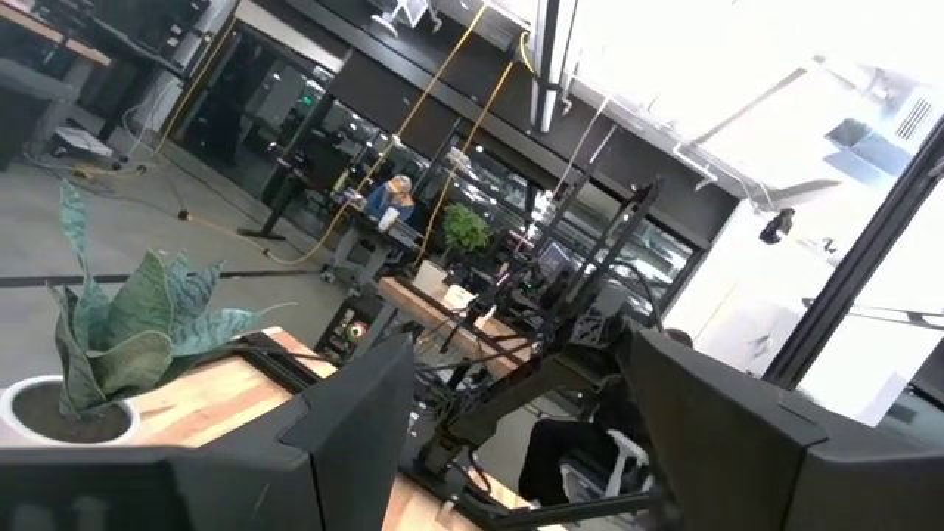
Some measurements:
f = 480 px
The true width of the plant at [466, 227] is 0.219 metres.
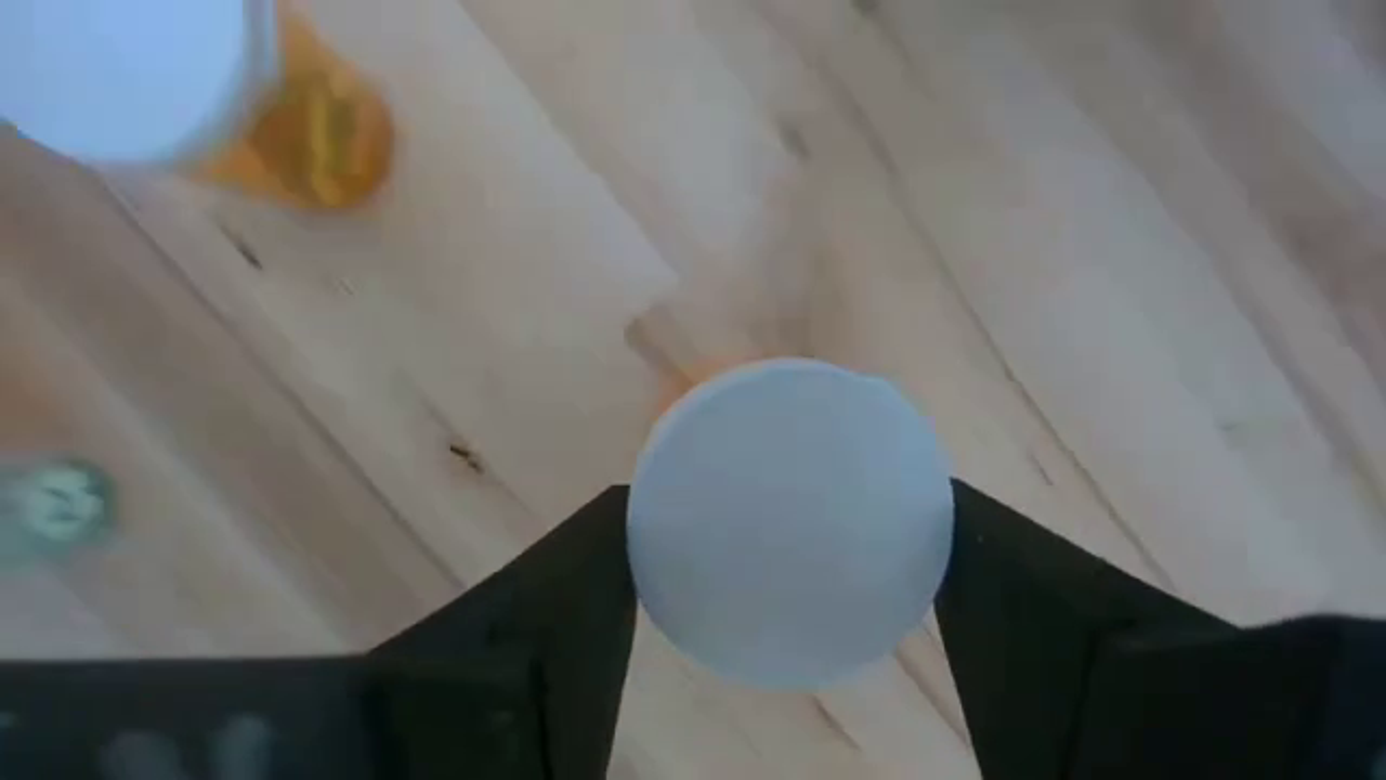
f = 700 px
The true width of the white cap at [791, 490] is 0.042 metres.
